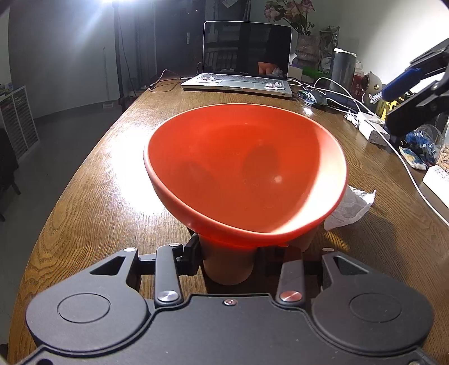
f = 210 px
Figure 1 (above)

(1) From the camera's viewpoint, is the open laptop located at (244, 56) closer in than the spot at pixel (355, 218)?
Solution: No.
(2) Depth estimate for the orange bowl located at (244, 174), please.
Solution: Approximately 179 mm.
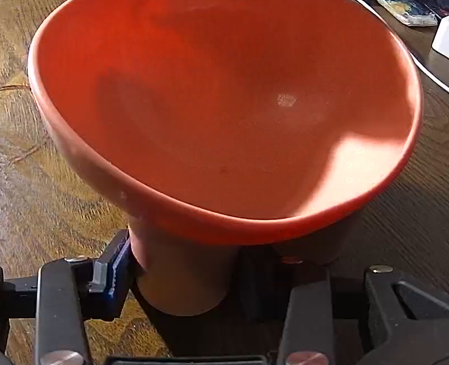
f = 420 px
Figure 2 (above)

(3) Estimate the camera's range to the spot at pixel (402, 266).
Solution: Approximately 181 mm.
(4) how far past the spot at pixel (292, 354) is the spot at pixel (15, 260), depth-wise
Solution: Approximately 93 mm.
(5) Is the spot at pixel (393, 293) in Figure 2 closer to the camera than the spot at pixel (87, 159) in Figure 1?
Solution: Yes.
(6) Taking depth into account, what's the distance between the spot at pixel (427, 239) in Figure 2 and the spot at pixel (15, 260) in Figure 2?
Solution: Approximately 194 mm.
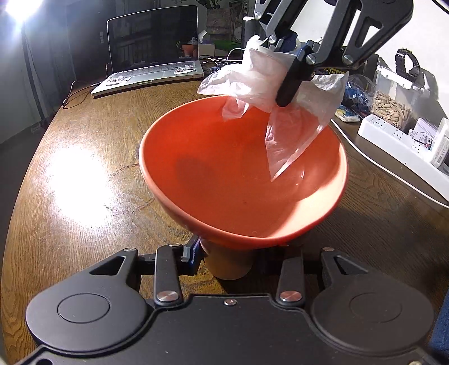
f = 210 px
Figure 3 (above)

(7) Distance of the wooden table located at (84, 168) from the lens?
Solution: Approximately 238 mm.
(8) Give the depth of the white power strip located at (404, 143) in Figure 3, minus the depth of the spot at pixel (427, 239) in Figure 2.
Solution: 60 mm.
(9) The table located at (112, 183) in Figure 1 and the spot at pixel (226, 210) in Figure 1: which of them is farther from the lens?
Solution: The table located at (112, 183) in Figure 1.
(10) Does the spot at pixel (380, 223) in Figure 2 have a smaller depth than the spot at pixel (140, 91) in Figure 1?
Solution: Yes.
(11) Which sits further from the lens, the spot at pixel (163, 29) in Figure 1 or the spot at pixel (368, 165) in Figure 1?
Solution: The spot at pixel (163, 29) in Figure 1.
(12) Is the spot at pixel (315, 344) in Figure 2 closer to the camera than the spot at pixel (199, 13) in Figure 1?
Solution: Yes.
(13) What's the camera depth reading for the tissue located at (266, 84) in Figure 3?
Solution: Approximately 141 mm.
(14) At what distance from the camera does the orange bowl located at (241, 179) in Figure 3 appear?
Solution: Approximately 177 mm.
